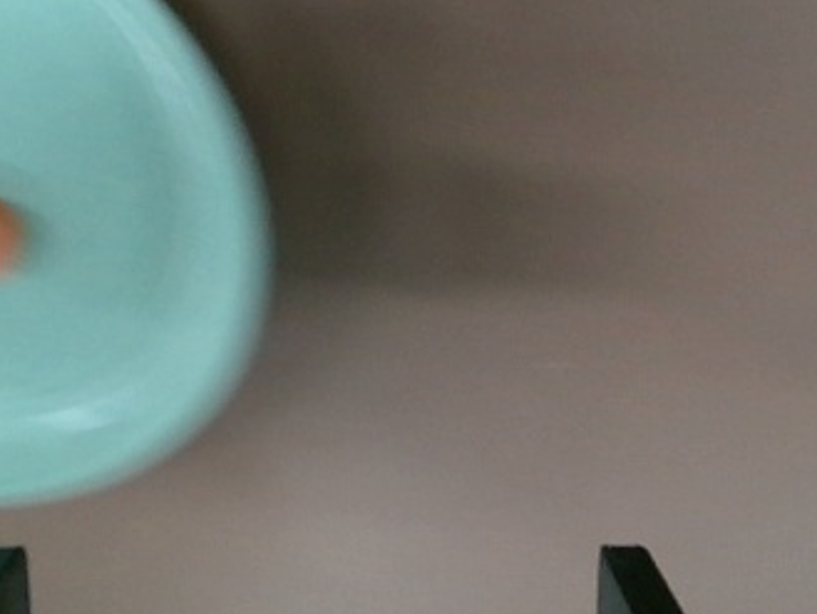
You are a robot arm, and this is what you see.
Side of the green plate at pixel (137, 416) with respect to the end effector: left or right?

left

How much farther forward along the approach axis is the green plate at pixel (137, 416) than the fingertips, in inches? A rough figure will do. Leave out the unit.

5

